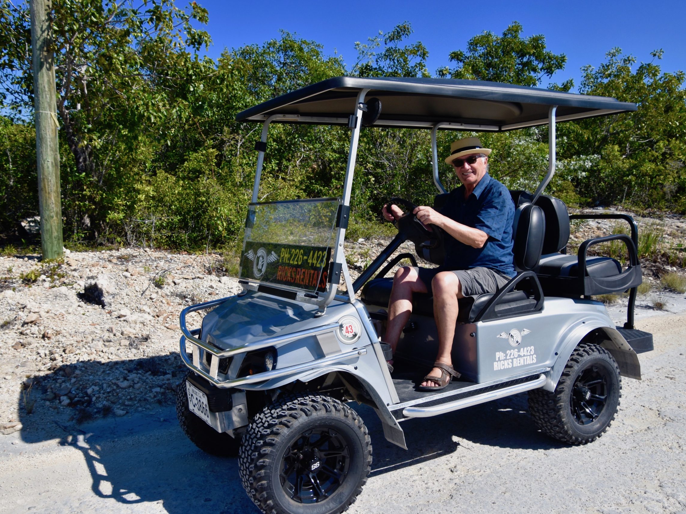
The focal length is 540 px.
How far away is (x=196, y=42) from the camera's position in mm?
8365

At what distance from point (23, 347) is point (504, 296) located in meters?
4.18

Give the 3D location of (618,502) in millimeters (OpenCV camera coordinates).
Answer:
(1459, 1305, 2926)

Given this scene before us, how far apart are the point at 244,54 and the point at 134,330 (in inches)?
408

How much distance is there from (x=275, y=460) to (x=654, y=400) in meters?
3.37

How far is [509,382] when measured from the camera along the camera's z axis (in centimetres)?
352

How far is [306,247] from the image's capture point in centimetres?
310

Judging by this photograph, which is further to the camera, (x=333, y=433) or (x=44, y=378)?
(x=44, y=378)

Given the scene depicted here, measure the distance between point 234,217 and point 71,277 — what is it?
2.80 m

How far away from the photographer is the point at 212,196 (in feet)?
28.0

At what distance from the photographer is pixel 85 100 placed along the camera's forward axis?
308 inches

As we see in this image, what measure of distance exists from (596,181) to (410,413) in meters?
14.7

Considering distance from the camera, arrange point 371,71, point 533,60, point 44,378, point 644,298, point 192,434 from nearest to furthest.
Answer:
1. point 192,434
2. point 44,378
3. point 644,298
4. point 371,71
5. point 533,60

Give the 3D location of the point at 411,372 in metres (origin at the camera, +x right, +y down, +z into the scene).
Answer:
(0.44, 0.75, 3.53)

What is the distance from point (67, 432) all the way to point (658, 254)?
9.87 metres

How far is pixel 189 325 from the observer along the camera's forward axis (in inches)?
222

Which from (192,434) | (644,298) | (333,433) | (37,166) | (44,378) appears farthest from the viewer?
(644,298)

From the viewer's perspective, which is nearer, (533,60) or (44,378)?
(44,378)

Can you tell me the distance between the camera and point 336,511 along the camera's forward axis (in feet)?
9.03

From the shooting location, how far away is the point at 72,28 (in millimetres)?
6995

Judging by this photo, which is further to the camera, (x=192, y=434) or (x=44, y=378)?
(x=44, y=378)

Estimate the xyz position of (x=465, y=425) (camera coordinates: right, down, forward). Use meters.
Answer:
(0.90, 1.24, 4.02)

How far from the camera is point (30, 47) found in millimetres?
7609
